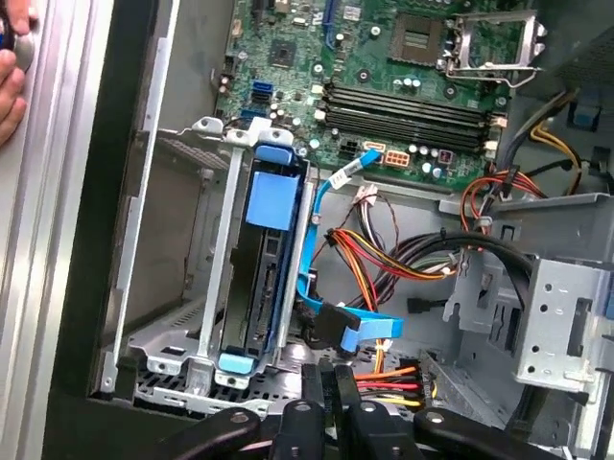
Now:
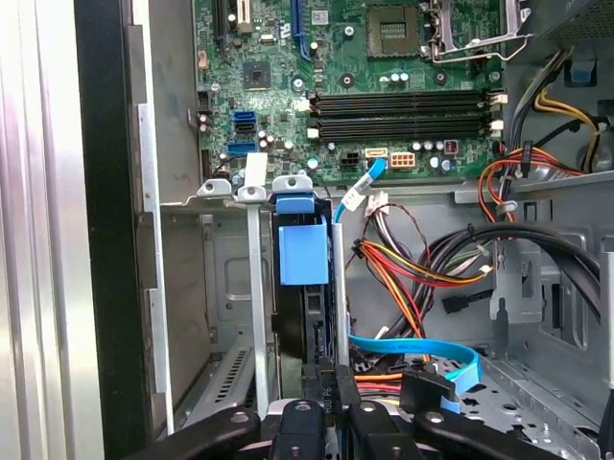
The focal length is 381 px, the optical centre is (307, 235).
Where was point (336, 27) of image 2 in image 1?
[364, 25]
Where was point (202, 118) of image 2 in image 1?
[224, 80]
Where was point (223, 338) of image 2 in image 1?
[196, 287]
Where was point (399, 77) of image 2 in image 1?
[411, 82]
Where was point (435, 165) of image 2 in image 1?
[426, 170]
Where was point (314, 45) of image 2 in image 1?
[340, 36]
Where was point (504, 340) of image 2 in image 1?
[456, 351]
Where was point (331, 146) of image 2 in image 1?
[334, 131]
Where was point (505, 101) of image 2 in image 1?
[503, 124]
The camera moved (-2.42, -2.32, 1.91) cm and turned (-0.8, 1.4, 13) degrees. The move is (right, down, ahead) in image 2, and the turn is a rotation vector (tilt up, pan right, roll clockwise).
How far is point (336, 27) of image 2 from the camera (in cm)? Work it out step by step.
In image 1: (364, 25)
Lens distortion: small
Without the rotation = (364, 25) rotated by (0.8, -1.4, -13) degrees = (305, 12)
Shift in x = 305 − 336 = -31 px
Pixels from centre = 305 − 307 = -2 px
Depth = (focal length × move right − pixels from centre × move ahead) ÷ shift = (381 × (-2.42) − (-2) × 1.91) ÷ (-31) = (-922.02 − (-3.82)) ÷ (-31) = -918.2 ÷ (-31) = 29.6 cm
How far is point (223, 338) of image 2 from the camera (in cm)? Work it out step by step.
In image 1: (196, 287)
Lens distortion: small
Without the rotation = (196, 287) rotated by (0.8, -1.4, -13) degrees = (200, 307)
Shift in y = 307 − 338 = -31 px
Pixels from centre = 307 − 235 = 72 px
Depth = (focal length × move down − pixels from centre × move ahead) ÷ shift = (381 × (-2.32) − 72 × 1.91) ÷ (-31) = (-883.92 − 137.52) ÷ (-31) = -1021.44 ÷ (-31) = 32.9 cm
